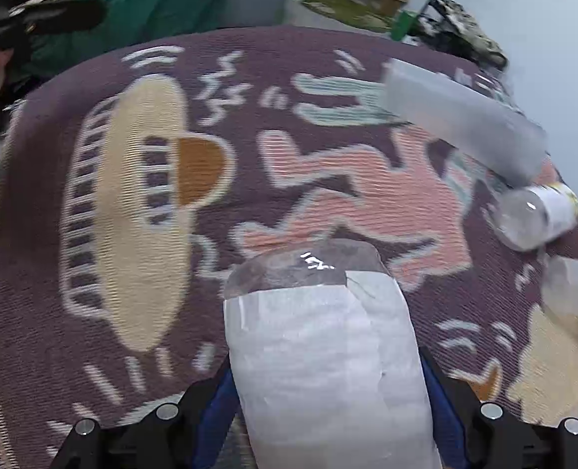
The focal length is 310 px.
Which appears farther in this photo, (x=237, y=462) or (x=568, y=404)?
(x=568, y=404)

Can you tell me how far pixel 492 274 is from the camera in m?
0.242

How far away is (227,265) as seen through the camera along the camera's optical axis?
0.642ft

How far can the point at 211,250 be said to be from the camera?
0.197 m

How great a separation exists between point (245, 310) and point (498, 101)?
17.44 inches

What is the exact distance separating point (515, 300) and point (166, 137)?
13.87 inches

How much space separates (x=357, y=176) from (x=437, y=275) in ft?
0.345

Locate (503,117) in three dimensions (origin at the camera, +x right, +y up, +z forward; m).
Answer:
(0.218, 0.133, 0.246)

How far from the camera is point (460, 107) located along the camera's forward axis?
258 mm

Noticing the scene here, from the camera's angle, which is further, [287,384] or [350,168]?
[350,168]

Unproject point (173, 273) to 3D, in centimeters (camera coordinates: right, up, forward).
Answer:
(-7.4, -2.3, 18.6)

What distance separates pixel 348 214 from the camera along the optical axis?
230 mm

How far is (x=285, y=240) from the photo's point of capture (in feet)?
0.688

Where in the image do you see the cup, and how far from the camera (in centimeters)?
[333, 394], 8.1 centimeters

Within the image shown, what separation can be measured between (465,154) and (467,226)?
0.328ft

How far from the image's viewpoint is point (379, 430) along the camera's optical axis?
0.074 m

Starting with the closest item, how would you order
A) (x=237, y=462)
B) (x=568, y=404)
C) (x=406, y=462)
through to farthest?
(x=406, y=462) → (x=237, y=462) → (x=568, y=404)

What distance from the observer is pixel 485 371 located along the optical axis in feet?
0.659
